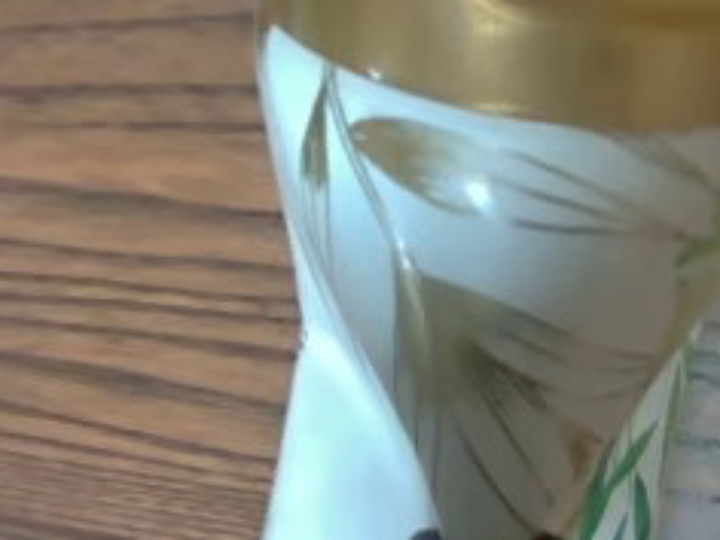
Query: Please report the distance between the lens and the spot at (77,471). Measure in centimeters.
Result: approximately 17.4 centimeters
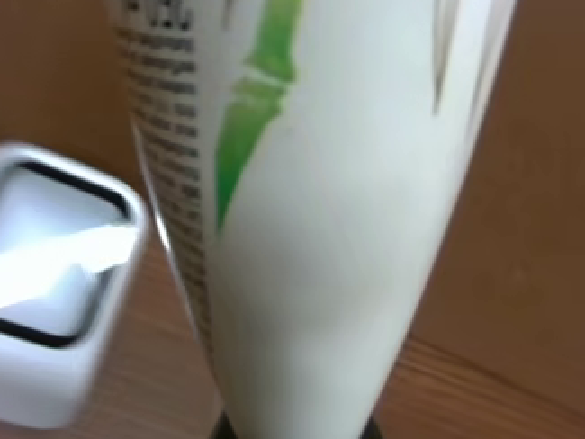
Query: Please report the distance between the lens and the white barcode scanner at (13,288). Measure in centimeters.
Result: approximately 29.9 centimeters
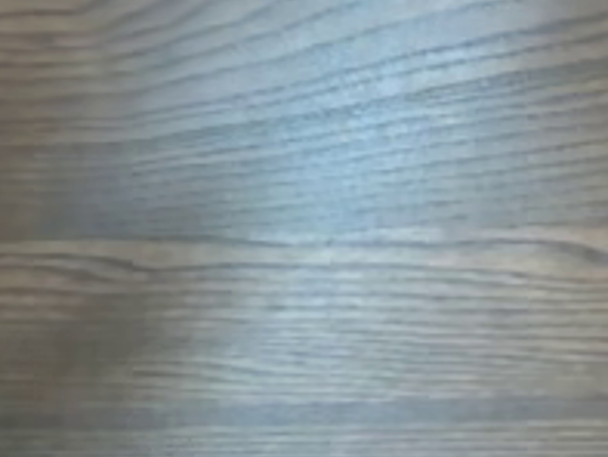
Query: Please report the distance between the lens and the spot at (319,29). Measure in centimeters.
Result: approximately 43.1 centimeters
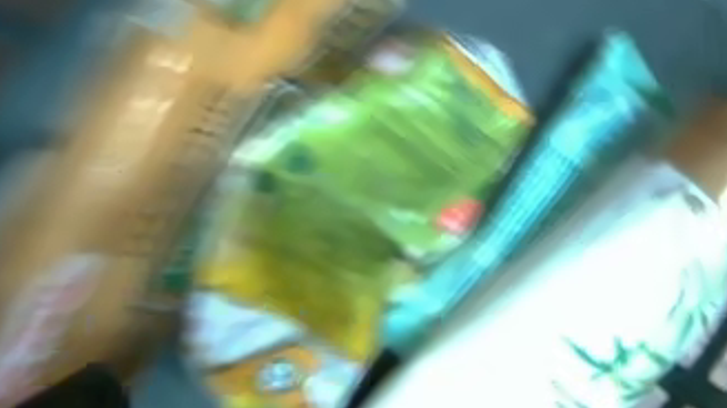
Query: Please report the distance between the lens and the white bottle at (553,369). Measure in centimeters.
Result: approximately 20.5 centimeters
